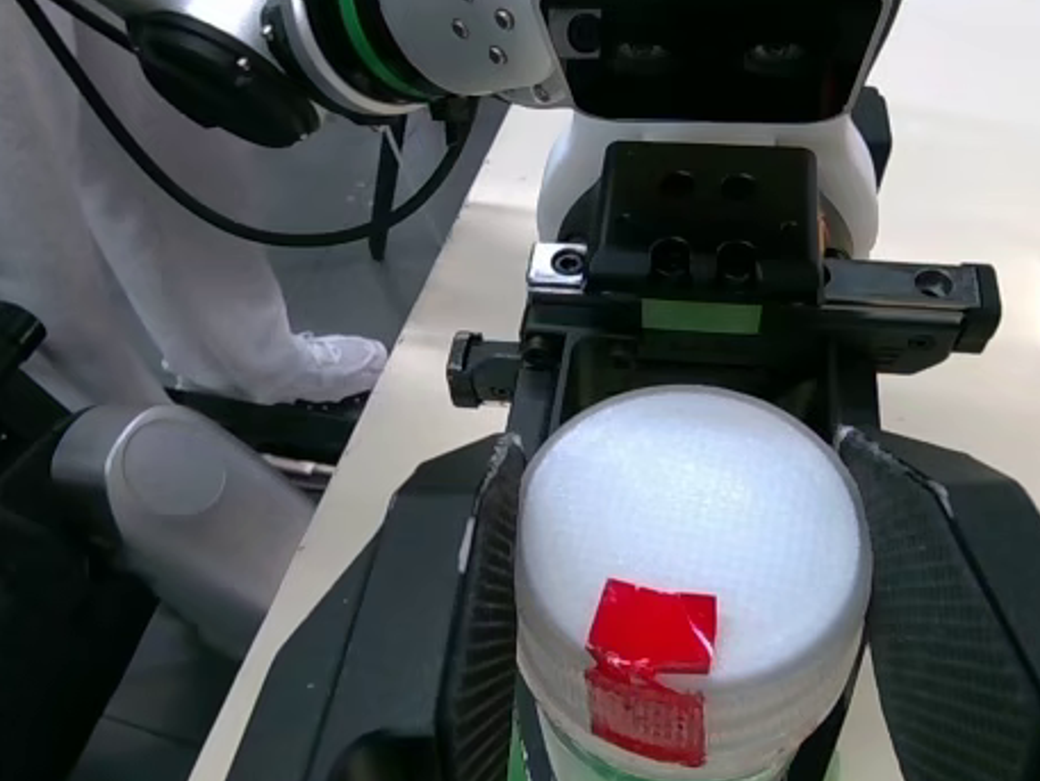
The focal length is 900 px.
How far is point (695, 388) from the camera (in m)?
0.11
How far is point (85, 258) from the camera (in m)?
0.78
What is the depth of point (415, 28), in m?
0.25
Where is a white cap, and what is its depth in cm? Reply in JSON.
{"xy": [692, 490], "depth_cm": 9.2}
